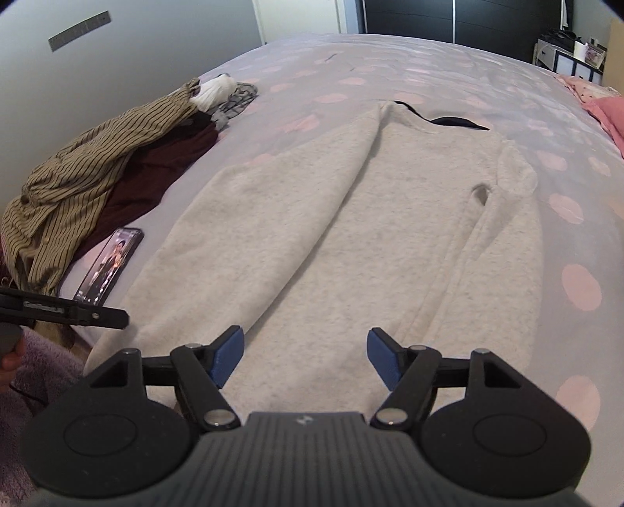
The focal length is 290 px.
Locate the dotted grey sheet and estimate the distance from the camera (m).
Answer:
[429,73], 0.704 m

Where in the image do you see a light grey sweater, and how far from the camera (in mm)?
[350, 226], 325 mm

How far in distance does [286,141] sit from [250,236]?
228 mm

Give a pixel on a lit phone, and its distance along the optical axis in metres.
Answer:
(110, 263), 0.346 metres

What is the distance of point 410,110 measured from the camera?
1.529 feet

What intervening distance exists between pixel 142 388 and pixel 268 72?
100.6 centimetres

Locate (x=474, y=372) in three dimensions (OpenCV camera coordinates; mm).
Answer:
(48, 35, 71)

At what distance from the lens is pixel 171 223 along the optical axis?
15.08 inches

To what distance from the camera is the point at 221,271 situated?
0.294 meters

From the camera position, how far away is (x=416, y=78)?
0.675m

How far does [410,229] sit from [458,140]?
0.760ft

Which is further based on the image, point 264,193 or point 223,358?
point 264,193

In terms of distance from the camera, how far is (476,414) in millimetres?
52

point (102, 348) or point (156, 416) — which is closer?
point (156, 416)

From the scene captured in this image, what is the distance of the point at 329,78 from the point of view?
2.320 feet

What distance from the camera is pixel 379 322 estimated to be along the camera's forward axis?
250 mm

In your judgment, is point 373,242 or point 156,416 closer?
point 156,416

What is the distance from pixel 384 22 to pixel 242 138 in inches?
84.70

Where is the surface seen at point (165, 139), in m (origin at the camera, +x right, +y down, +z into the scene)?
(-0.274, -0.215, 0.472)

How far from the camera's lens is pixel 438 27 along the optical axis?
62.20 inches
